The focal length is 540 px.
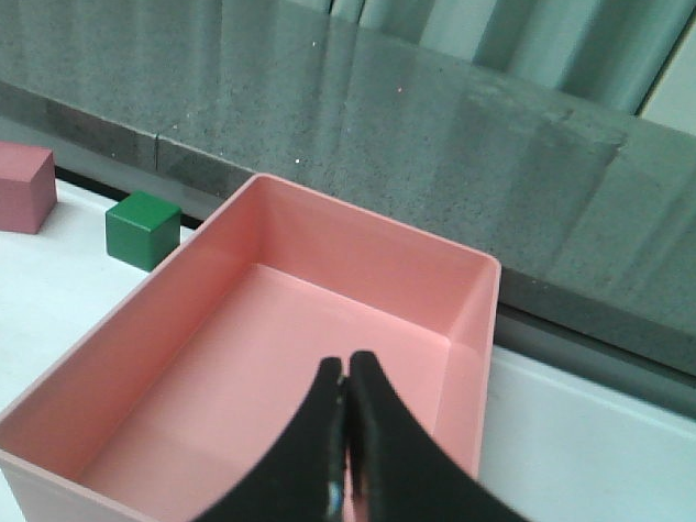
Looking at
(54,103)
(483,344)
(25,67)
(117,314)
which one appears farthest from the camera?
(25,67)

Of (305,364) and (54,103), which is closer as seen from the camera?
(305,364)

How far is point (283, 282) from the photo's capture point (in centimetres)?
54.3

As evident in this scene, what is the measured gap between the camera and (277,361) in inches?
18.20

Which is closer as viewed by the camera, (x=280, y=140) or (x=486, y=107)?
(x=280, y=140)

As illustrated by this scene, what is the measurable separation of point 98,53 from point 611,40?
857 mm

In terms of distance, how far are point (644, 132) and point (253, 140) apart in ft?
2.39

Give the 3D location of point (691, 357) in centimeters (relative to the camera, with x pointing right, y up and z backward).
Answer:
(30.7, -8.6, -49.3)

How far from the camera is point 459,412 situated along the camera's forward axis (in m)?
0.39

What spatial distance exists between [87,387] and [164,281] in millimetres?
86

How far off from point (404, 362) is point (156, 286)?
9.21 inches

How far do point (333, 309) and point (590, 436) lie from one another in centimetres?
25.6

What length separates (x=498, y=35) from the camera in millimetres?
1023

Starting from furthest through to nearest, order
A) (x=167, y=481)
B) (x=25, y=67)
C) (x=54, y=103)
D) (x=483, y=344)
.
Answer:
1. (x=25, y=67)
2. (x=54, y=103)
3. (x=483, y=344)
4. (x=167, y=481)

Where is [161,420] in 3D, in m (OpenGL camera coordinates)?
(-0.134, -0.114, -0.393)

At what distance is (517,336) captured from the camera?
544 millimetres

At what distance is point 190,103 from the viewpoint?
60.3cm

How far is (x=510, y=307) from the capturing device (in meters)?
0.53

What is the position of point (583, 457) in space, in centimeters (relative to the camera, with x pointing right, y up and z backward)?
(19.9, -16.6, -46.8)

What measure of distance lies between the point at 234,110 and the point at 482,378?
41.5 centimetres

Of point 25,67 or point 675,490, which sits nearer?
point 675,490

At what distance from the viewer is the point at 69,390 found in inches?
12.24

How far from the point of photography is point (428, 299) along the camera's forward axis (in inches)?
20.55
